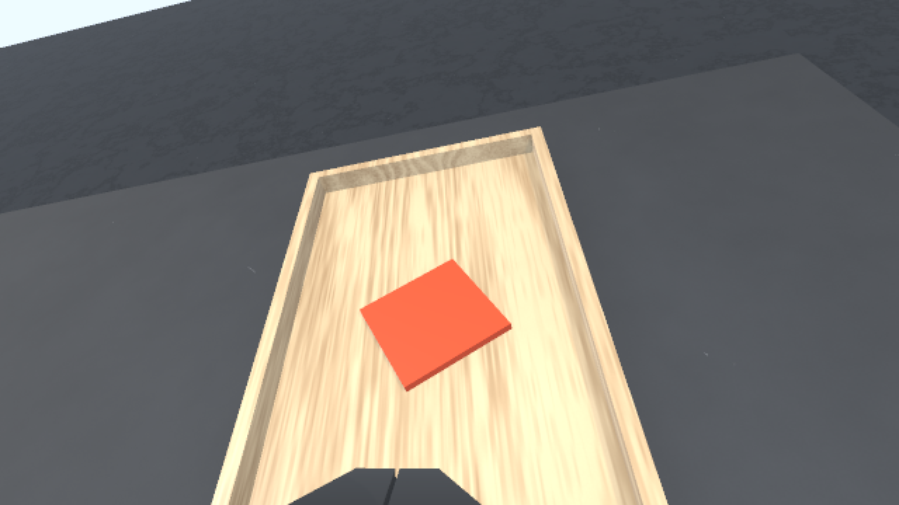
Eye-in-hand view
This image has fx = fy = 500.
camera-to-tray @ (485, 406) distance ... 20.2 centimetres.
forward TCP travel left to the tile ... 13.6 centimetres.
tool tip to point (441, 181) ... 24.1 centimetres.
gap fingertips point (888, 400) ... 18.0 centimetres.
